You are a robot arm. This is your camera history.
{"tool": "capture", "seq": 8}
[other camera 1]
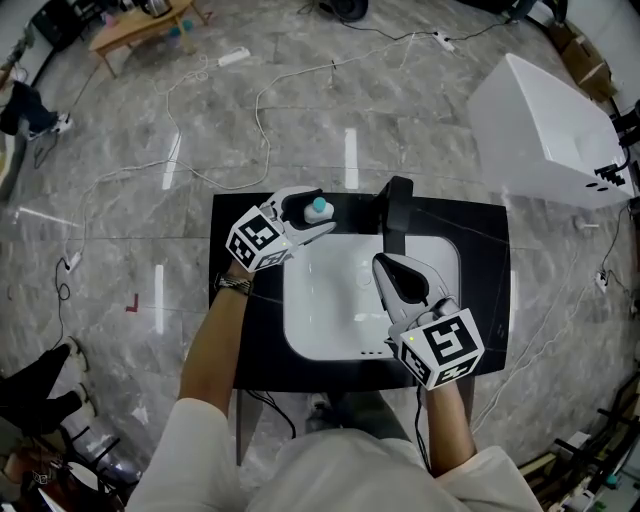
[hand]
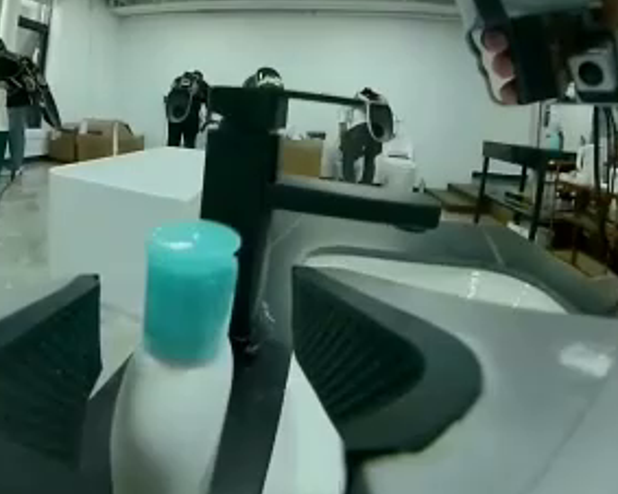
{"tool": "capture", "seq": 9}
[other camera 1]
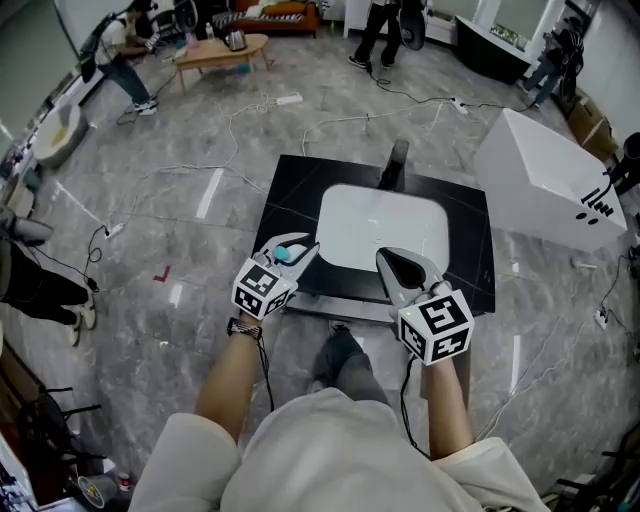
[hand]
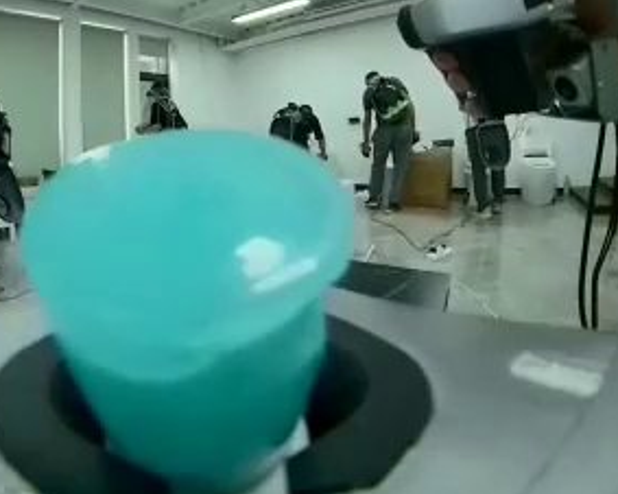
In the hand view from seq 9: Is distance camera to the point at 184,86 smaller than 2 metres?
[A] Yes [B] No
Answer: B
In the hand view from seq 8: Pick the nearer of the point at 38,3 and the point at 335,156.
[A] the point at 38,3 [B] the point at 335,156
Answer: A
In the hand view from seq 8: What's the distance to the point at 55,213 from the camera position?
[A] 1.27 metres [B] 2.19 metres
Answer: A
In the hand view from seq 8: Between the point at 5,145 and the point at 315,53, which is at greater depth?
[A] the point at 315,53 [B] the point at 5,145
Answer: A
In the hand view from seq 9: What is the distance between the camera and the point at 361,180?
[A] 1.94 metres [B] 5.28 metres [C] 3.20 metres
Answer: B
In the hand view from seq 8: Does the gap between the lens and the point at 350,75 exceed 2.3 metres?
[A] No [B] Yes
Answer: B
